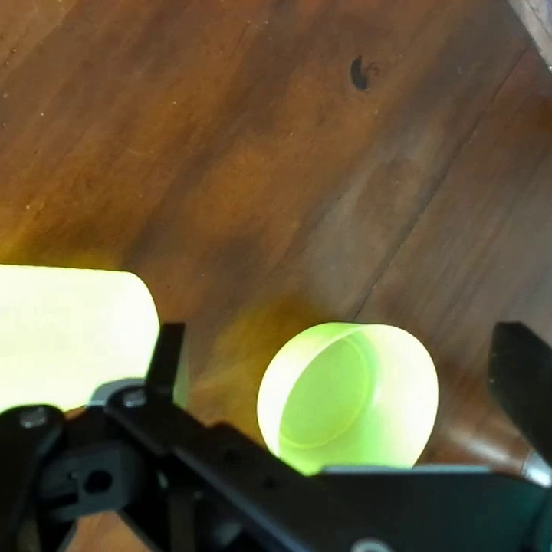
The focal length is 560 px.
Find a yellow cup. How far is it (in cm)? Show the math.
Location: (347, 395)
Endpoints: (257, 398), (437, 398)
Size in pixels = 437 - 257 = 180 px
Physical size ≈ 11.7 cm
Depth = focal length · physical size / size in pixels = 560 · 11.7 / 180 = 36.4 cm
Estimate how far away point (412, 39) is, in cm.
35.6
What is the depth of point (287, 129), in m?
0.331
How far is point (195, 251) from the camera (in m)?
0.321
